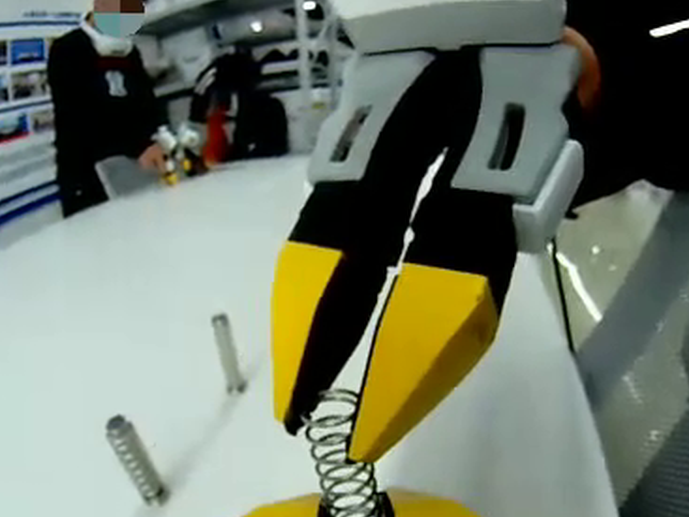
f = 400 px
Is it the spot at [532, 378] or the spot at [171, 175] that's closer to the camera? Tell me briefly.
Answer:
Should be the spot at [532, 378].
Is it the spot at [290, 448] or the spot at [552, 219] that's closer to the camera? Tell me briefly.
Answer:
Should be the spot at [552, 219].
Is it the spot at [241, 484] or the spot at [466, 412] that's closer to the camera? Tell me briefly.
Answer:
Should be the spot at [241, 484].
Estimate depth: the spot at [139, 485]. Tell me briefly.
Answer:
Maybe 16 centimetres.
how far is it the spot at [532, 378] to the spot at [290, 448]
Tell me briefly.
Answer:
Estimated: 17 centimetres.
